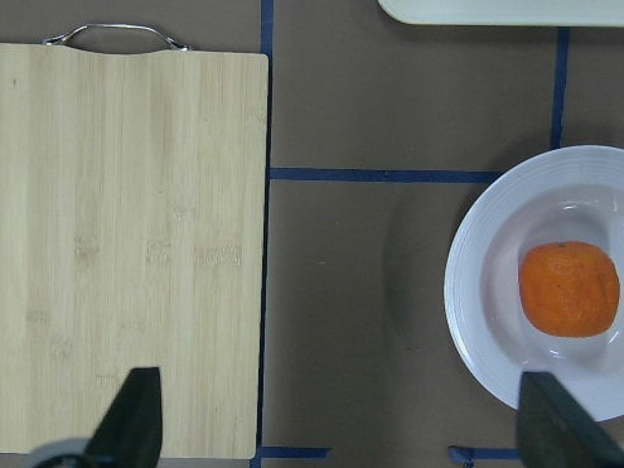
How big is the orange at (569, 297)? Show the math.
Real size ≈ 7.1 cm
Endpoints: (569, 242), (569, 336)
Size in the image = 336 - 242 = 94 px
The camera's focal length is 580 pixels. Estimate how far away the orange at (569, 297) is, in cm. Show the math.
Depth = focal length × real size / size in the image = 580 × 7.1 / 94 = 43.8 cm
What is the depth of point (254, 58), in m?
0.463
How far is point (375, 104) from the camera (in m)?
0.475
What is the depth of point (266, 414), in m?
0.496
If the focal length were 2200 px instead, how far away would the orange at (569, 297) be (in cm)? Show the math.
Depth = focal length × real size / size in the image = 2200 × 7.1 / 94 = 166.2 cm
